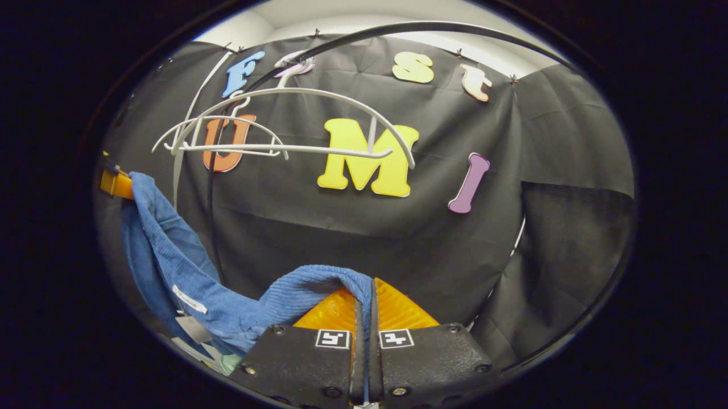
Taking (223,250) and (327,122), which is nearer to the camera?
(327,122)

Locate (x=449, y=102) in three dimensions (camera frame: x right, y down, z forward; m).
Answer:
(0.366, -0.526, 0.599)

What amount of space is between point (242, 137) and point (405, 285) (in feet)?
3.406

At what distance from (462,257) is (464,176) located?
0.428 metres

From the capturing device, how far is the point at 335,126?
0.627 metres

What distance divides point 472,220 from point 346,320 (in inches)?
31.54

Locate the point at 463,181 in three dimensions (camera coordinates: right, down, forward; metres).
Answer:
(0.413, -0.131, 0.676)

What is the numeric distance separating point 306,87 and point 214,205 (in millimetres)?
748

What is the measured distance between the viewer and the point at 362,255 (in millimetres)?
744

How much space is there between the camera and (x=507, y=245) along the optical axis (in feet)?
2.409

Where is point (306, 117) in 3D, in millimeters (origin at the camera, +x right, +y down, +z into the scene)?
(-232, -412, 613)

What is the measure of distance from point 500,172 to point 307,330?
92.9 centimetres

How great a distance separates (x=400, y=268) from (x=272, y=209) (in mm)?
622

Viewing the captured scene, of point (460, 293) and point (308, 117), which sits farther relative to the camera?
point (460, 293)

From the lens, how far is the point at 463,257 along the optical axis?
2.457ft

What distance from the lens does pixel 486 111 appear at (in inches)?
23.78

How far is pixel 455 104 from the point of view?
0.601 m

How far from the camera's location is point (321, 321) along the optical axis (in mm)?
76

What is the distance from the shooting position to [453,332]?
2.15 inches

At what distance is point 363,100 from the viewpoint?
60.4 cm
